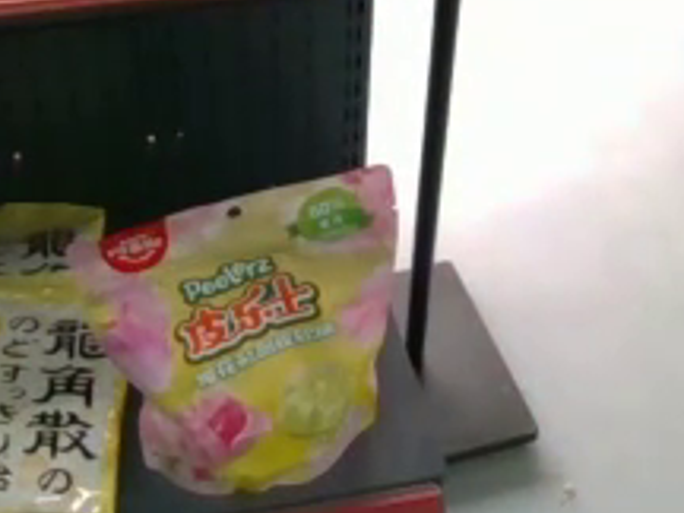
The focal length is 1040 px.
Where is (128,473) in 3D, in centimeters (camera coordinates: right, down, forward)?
(-13.3, 13.6, 64.7)

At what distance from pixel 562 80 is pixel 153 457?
1.354m

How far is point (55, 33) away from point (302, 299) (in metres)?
0.295

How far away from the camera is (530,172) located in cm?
167.2

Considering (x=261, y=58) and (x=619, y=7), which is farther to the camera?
(x=619, y=7)

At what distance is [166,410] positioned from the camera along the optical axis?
0.588m

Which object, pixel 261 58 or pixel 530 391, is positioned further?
pixel 530 391

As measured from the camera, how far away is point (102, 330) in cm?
55.2

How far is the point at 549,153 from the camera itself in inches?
67.04

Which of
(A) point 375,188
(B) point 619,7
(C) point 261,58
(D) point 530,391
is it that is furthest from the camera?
(B) point 619,7

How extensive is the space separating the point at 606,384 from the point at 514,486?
8.09 inches

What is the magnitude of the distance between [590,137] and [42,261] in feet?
3.891

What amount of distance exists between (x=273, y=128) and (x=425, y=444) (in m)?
0.282

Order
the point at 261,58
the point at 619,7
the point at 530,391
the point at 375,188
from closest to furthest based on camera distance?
the point at 375,188, the point at 261,58, the point at 530,391, the point at 619,7

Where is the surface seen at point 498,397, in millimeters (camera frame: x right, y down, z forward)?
(199, 179, 1335)

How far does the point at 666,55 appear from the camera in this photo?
1.879 m

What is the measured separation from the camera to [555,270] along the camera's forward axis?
5.040ft

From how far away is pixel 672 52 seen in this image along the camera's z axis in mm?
1886

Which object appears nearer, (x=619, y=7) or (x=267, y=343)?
(x=267, y=343)

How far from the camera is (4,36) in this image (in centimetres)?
72.0

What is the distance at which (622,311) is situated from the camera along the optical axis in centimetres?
148.8

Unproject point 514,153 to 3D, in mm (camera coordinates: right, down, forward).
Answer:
(279, -165, 1698)

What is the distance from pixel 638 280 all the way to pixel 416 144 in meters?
0.420
